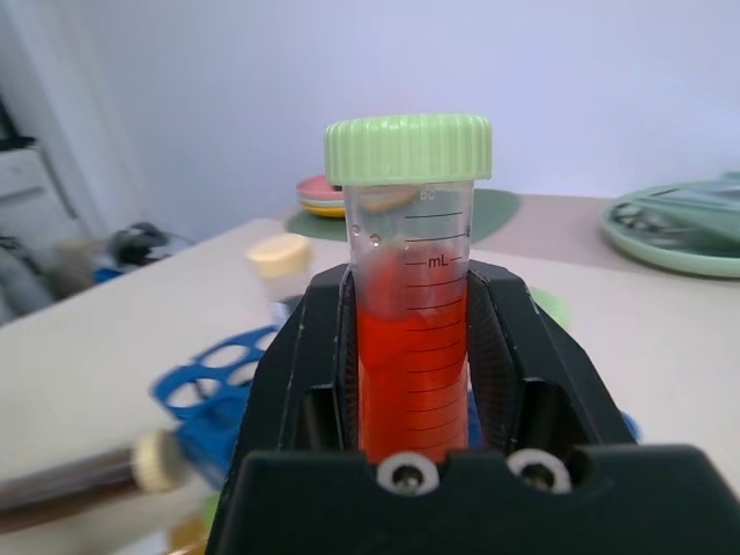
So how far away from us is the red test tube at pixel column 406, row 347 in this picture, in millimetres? approx. 92mm
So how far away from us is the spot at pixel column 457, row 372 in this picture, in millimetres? approx. 98mm
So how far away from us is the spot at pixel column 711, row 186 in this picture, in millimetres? approx. 414mm
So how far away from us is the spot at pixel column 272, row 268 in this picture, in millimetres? approx. 243mm
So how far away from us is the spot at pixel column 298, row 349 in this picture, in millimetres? approx. 70mm
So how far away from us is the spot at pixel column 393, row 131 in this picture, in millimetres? approx. 75mm
